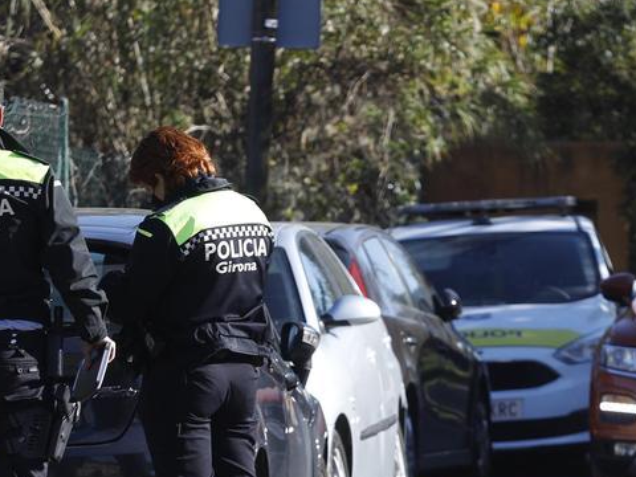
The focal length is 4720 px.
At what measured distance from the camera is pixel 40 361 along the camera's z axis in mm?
14325

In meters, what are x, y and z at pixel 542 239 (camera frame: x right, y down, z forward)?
(1.59, 0.00, 33.34)

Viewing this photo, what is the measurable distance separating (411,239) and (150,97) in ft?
9.32

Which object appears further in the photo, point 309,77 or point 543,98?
point 543,98

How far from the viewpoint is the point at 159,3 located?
34384 millimetres

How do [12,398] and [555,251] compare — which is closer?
[12,398]

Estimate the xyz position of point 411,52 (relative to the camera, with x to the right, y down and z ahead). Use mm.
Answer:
(743, -1482, 37600)

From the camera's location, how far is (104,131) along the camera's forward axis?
3558 cm

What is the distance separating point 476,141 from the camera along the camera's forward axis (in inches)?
2342

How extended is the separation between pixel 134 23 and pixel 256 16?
5.83 meters

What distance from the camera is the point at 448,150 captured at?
162ft

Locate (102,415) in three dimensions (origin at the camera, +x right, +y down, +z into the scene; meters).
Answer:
(-0.71, 0.58, 15.56)

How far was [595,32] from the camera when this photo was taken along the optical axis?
195ft

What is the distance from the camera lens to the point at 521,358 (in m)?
31.0

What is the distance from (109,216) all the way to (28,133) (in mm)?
9624

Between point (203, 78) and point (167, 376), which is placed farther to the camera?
point (203, 78)

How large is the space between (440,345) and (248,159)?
3.14 meters

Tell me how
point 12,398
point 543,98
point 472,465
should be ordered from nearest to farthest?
1. point 12,398
2. point 472,465
3. point 543,98

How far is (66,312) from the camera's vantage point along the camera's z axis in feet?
52.9

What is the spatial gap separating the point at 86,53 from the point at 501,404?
5.48 meters

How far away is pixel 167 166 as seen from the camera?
1479cm

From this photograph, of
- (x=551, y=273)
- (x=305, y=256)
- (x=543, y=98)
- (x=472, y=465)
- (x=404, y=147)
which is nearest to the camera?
(x=305, y=256)

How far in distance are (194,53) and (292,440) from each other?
19.7 meters
